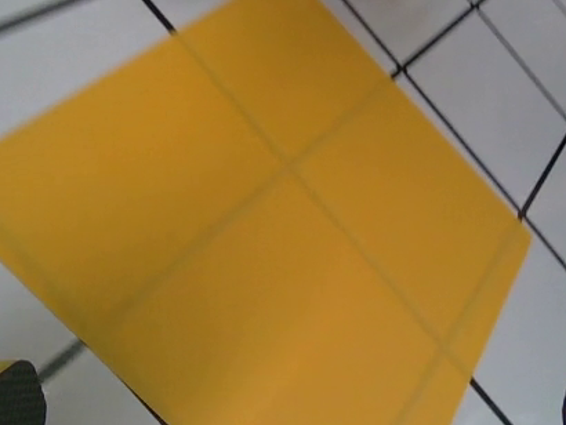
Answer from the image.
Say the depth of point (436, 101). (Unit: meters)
0.285 m.
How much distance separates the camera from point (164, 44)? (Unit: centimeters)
21.5 cm.
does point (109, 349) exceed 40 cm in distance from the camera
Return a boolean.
False
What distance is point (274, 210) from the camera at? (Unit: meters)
0.213 m.
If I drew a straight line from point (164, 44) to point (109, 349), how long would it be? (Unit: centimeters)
11.8 cm.
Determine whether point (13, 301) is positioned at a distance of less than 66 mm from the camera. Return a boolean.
False
